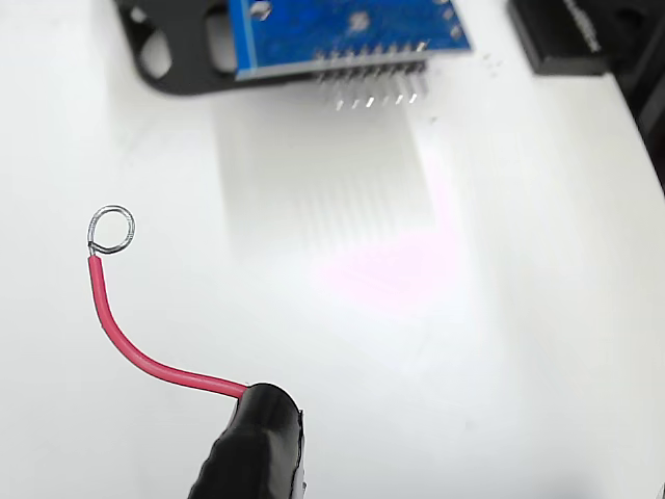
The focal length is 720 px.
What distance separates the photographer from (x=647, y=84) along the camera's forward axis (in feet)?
1.07

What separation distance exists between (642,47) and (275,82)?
184mm

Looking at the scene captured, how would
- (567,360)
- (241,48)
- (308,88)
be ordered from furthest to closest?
(308,88) > (567,360) > (241,48)

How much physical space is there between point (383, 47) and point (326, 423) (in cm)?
14.3

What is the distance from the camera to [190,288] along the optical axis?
29.1 cm

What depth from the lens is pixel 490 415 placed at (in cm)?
27.6

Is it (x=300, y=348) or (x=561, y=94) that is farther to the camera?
(x=561, y=94)

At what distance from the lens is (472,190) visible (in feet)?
1.04

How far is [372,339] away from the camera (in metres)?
0.29

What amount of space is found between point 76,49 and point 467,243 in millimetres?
224

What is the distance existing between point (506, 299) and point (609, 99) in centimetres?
13.1

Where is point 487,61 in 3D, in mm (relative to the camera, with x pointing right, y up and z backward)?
(69, 97, -347)

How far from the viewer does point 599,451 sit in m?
0.27

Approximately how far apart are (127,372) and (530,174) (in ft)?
0.65

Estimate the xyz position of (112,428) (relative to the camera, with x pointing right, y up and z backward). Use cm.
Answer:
(-9.5, -7.1, -26.4)

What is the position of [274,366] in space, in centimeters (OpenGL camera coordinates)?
(-3.0, -4.5, -28.0)

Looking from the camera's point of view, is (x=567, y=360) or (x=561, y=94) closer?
(x=567, y=360)

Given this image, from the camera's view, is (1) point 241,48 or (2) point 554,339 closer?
(1) point 241,48

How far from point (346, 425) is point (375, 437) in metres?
0.01

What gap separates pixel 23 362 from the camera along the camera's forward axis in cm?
27.1

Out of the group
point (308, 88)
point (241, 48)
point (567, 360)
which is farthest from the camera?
point (308, 88)

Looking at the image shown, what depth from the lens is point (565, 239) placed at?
309 mm

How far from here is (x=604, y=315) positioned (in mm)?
295
